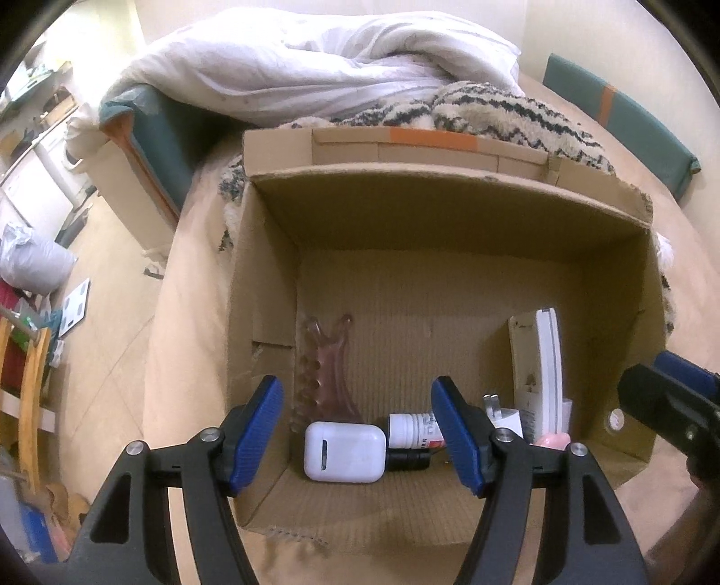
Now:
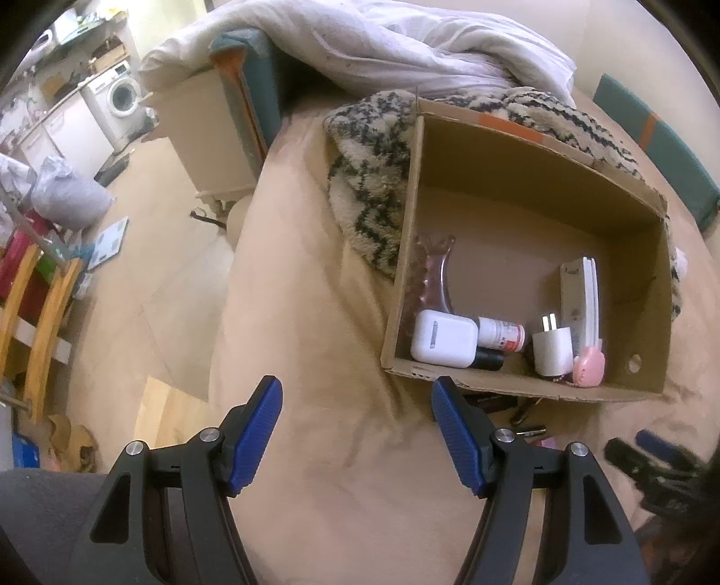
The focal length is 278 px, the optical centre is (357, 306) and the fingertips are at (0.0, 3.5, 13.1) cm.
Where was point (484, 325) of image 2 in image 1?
[396, 426]
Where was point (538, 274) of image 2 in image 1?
[477, 337]
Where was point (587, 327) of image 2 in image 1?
[545, 405]
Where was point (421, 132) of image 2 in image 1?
[244, 206]
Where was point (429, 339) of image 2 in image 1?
[318, 460]
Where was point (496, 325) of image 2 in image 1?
[413, 423]
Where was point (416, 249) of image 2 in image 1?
[305, 339]
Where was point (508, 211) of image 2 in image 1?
[427, 260]
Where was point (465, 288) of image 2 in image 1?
[372, 379]
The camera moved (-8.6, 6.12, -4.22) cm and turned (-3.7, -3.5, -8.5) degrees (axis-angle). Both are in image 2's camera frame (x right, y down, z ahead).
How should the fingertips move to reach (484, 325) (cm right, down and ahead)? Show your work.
Same point in image 1: (396, 426)
Lens distortion: too large to triangulate
Depth by eye ~ 22.5 cm
Right of the camera ~ 11.1 cm
Down from the camera ~ 1.7 cm
Offset = (right, down, depth) - fingertips = (11.1, 1.7, 22.5) - (0.0, 3.5, 13.1) = (11.1, -1.8, 9.4) cm
Between the fingers? no
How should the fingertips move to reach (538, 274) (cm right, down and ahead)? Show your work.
Same point in image 1: (477, 337)
Lens distortion: too large to triangulate
Depth by eye ~ 24.7 cm
Right of the camera ~ 19.2 cm
Down from the camera ~ -3.4 cm
Offset = (right, down, depth) - fingertips = (19.2, -3.4, 24.7) - (0.0, 3.5, 13.1) = (19.2, -6.9, 11.6) cm
Between the fingers? no
